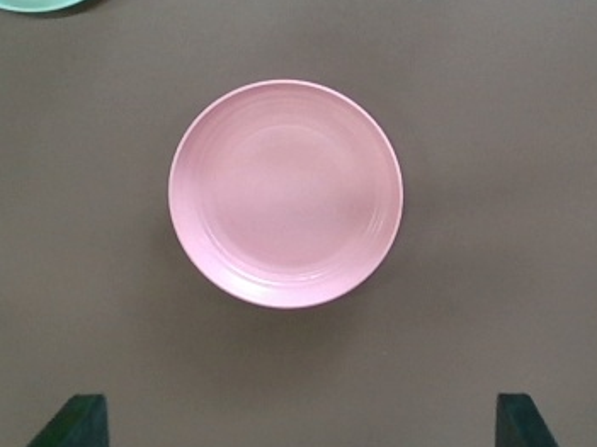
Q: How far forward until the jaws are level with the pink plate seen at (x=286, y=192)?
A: 41.9 centimeters
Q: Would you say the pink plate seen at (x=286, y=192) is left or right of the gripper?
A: left
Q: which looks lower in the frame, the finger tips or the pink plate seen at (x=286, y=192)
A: the finger tips
